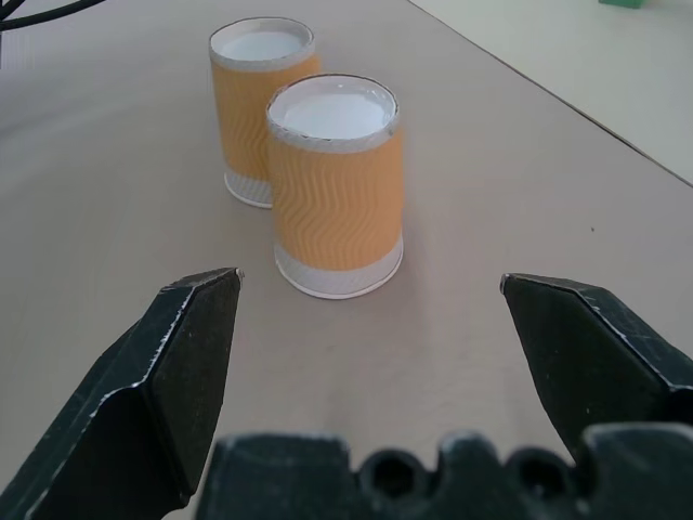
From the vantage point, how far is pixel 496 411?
0.174m

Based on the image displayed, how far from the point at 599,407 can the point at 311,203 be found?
0.133 m

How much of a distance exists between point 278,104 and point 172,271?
10.2 centimetres

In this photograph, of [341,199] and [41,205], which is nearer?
[341,199]

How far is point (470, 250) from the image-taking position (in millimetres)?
230

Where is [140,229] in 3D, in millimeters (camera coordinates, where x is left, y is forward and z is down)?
(111, 238, -15)

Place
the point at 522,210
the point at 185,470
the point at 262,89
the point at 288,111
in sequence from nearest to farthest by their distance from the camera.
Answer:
the point at 185,470 → the point at 288,111 → the point at 262,89 → the point at 522,210

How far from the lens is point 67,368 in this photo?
184 millimetres

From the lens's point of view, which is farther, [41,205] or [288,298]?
[41,205]

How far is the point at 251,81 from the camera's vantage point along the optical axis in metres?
0.208

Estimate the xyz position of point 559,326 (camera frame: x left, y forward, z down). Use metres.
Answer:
(-0.041, 0.080, 0.013)

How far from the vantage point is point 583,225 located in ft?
0.789

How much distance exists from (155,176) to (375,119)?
0.536 ft

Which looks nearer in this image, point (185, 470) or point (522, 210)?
point (185, 470)

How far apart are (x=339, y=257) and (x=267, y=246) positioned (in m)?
0.052

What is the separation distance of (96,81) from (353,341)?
0.304 meters

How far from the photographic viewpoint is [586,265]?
222 millimetres

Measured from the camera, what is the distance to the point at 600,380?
69mm

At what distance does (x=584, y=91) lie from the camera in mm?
334

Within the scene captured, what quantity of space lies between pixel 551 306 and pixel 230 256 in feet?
0.575

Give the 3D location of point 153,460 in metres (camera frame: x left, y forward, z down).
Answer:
(0.028, 0.063, 0.030)

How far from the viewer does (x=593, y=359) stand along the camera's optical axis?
70 millimetres

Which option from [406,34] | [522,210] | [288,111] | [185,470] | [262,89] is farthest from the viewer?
[406,34]
